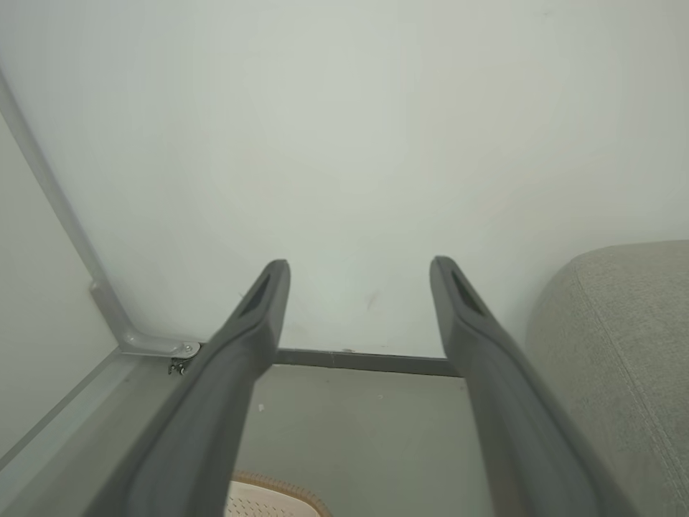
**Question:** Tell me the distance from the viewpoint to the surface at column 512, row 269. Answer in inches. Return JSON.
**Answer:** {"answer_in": 21.5}

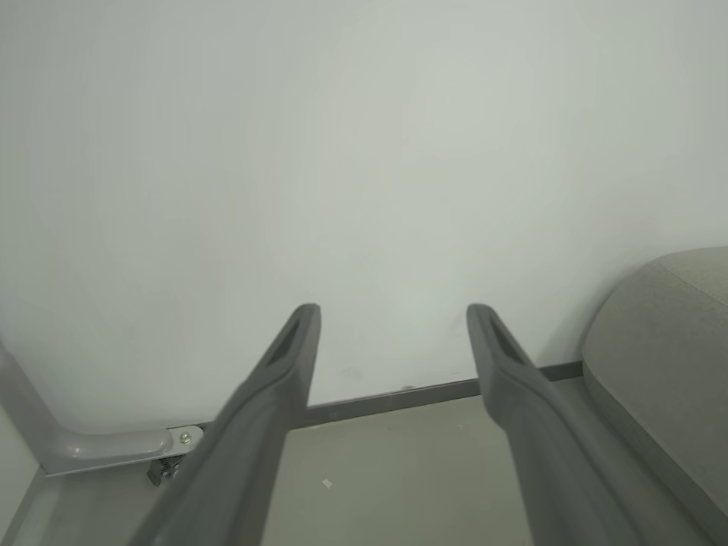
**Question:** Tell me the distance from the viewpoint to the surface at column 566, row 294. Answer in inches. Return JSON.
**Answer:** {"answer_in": 24.3}

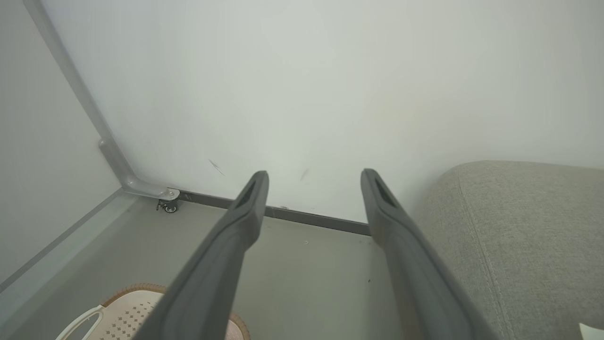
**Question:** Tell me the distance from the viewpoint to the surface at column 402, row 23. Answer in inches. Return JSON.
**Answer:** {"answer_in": 13.2}

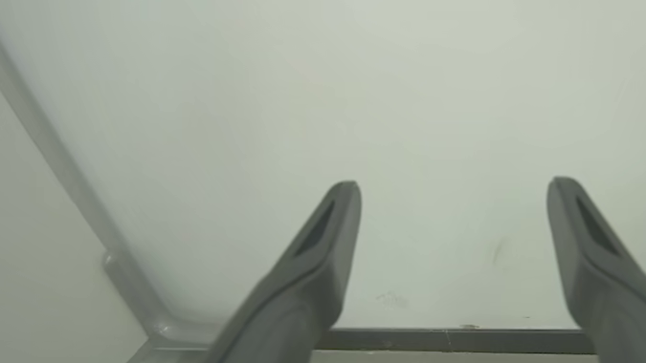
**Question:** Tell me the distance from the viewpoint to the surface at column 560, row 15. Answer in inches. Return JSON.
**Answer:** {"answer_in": 15.4}

